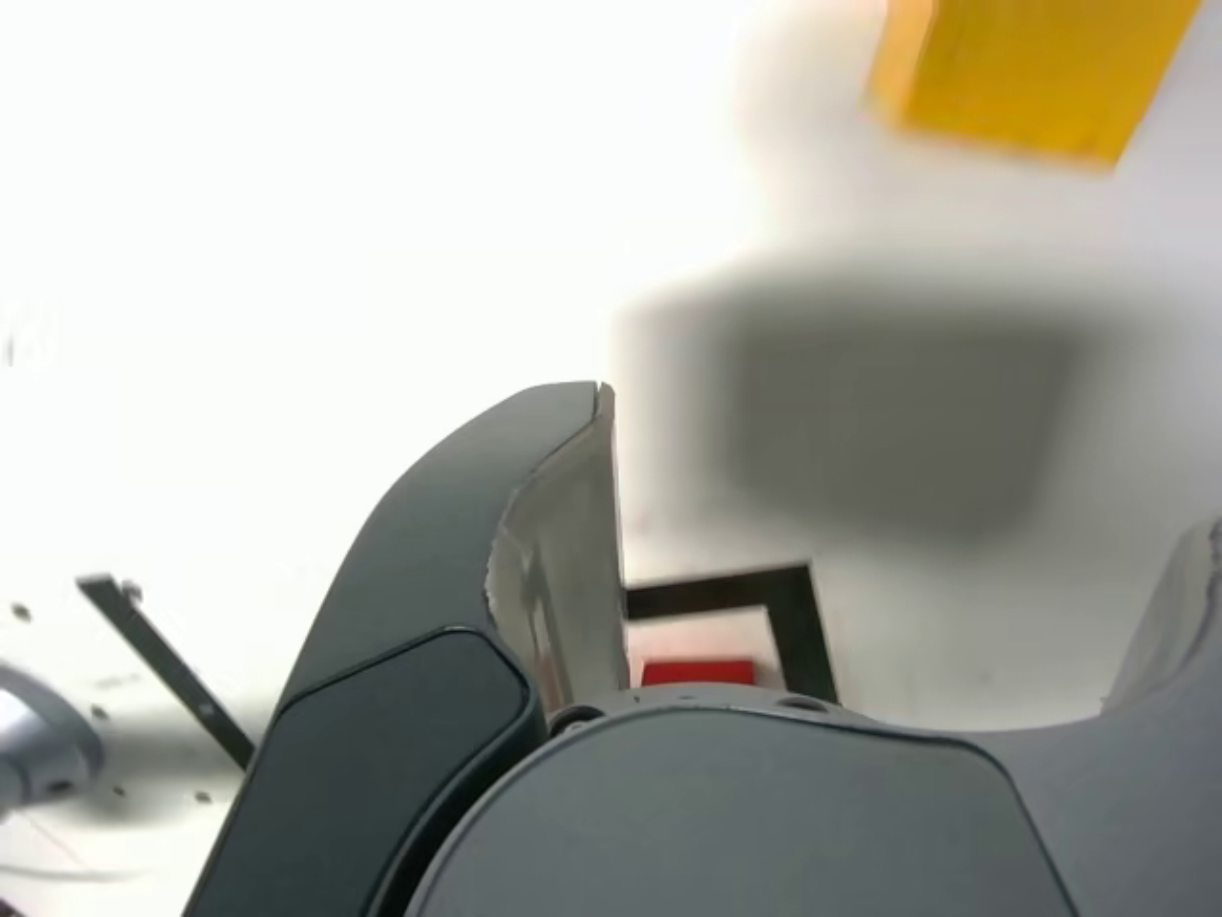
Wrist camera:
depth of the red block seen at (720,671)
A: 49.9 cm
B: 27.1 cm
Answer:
B
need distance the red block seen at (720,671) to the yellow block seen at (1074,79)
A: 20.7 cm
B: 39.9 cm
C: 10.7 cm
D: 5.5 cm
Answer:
A
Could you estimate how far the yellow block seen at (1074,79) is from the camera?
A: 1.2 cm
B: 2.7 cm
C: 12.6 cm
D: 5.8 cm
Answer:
C
